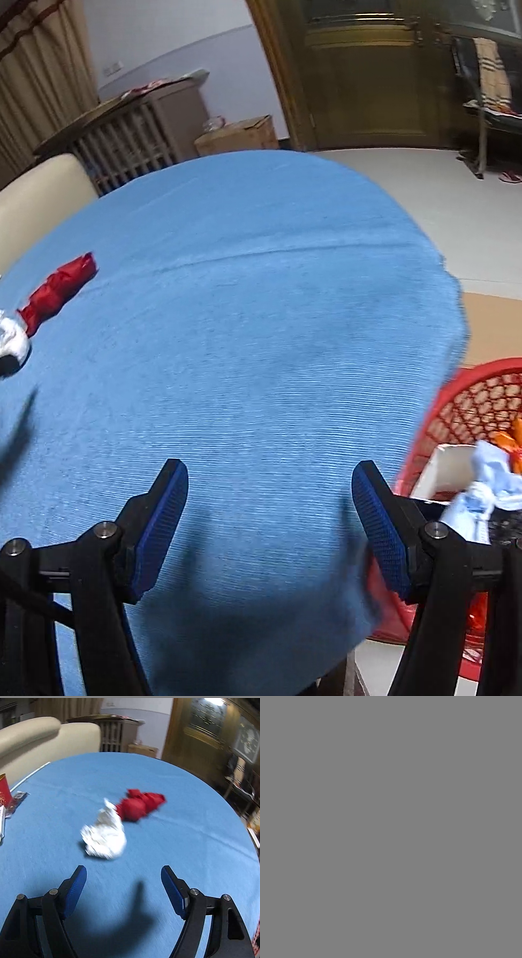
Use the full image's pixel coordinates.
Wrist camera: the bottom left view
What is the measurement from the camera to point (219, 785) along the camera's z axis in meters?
1.966

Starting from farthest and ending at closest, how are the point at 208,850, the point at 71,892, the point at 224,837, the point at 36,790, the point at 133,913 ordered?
the point at 36,790 → the point at 224,837 → the point at 208,850 → the point at 133,913 → the point at 71,892

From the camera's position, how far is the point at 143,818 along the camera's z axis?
0.744 feet

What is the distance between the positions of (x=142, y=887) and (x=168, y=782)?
0.316m

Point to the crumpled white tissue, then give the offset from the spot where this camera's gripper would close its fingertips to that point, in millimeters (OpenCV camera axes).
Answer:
(104,833), offset (-25, -34, 27)

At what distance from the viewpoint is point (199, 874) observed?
163mm

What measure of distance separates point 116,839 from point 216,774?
2691mm

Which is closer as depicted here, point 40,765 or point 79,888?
point 79,888

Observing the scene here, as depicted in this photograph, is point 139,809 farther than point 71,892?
Yes

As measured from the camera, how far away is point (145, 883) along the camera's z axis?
14.7 cm

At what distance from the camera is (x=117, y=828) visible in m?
0.157

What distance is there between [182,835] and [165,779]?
0.759 feet

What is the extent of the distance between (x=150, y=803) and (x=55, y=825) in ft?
0.576

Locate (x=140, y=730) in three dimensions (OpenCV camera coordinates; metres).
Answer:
(0.238, -1.882, 1.801)

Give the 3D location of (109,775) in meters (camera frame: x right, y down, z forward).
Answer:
(-0.057, -0.154, 0.331)

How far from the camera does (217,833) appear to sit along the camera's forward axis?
234 mm

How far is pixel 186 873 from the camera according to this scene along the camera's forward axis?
163 mm

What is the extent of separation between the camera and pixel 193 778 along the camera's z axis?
0.444 metres
